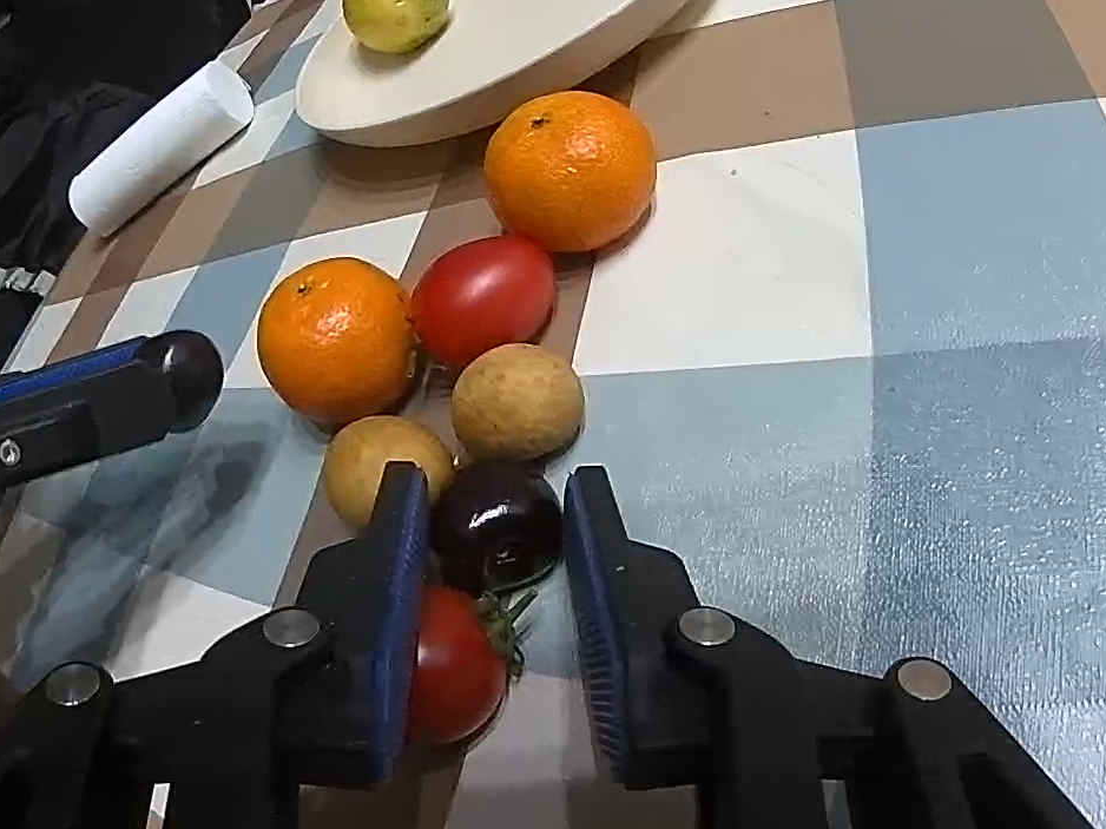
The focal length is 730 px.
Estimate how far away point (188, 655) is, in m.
0.164
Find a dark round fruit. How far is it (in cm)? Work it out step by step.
Position in the image: (494, 519)
Edge pixels: (474, 463), (515, 586)
Span in the image = √((515 − 474)² + (586 − 463)²) = 130 px
Real span ≈ 2.4 cm
Depth = focal length × real span ÷ span in the image = 730 × 2.4 ÷ 130 = 13.5 cm
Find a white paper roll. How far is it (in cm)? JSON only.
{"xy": [212, 104], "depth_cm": 35.8}
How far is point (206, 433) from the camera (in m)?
0.221
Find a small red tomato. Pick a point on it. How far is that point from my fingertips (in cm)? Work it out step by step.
Where the fingertips would meet: pixel (497, 514), depth ≈ 12.9 cm
Small red tomato: pixel (488, 295), depth ≈ 15.5 cm
Ahead = object depth − fingertip depth = 15.5 − 12.9 = 2.6 cm
Right of the fingertips ≈ -0.2 cm
Down from the fingertips ≈ -4.1 cm
Distance = √(ahead² + right² + down²) = √(2.6² + (-0.2)² + (-4.1)²) = 4.9 cm
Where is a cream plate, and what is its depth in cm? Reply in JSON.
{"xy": [533, 19], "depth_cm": 27.0}
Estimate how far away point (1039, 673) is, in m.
0.073
